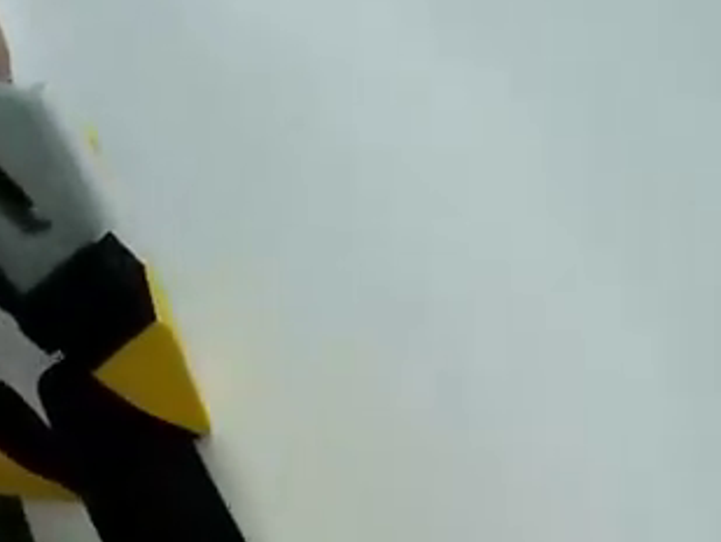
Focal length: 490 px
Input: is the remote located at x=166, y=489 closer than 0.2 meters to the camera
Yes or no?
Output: yes
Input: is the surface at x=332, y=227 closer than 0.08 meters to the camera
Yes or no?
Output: no
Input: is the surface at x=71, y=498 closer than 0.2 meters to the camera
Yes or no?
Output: yes
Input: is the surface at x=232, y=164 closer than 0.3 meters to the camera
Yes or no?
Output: yes
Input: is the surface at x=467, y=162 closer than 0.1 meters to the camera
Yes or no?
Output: no
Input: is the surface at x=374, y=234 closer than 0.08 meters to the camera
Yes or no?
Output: no
